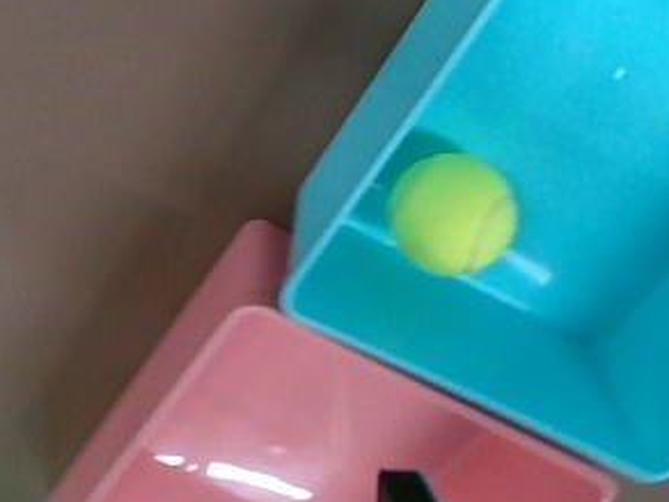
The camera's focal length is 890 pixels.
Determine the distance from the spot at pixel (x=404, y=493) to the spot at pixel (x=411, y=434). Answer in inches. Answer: 17.4 inches
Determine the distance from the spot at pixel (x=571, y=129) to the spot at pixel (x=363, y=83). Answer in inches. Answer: 4.4 inches
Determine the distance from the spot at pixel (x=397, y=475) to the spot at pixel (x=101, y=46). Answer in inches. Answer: 13.4 inches
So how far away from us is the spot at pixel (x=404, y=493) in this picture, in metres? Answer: 0.145 metres
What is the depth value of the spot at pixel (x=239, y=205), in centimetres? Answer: 48.5 centimetres
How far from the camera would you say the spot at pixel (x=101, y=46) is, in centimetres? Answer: 43.5 centimetres
